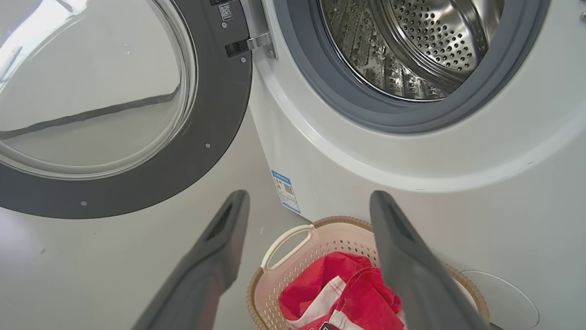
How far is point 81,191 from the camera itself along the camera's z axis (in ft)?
1.558

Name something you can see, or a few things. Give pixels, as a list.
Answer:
- basket [287, 243]

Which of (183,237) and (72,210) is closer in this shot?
(72,210)

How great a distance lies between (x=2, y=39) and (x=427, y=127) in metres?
0.523

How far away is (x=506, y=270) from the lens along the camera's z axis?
0.380 metres

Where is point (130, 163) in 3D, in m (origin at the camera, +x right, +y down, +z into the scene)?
(-0.261, -0.002, 0.492)

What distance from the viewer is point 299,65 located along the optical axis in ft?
1.642

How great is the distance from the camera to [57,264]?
838mm

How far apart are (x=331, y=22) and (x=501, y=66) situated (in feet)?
1.056

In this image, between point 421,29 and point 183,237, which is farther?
point 183,237

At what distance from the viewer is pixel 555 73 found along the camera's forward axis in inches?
10.24

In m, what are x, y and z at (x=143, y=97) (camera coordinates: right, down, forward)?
(-0.224, -0.100, 0.460)

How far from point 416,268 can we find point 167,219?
959mm

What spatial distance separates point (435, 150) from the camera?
15.49 inches

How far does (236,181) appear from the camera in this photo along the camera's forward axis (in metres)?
1.007

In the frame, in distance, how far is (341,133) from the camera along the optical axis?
0.509 metres

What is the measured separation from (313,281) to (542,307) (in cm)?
31.5

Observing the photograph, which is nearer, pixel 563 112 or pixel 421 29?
pixel 563 112
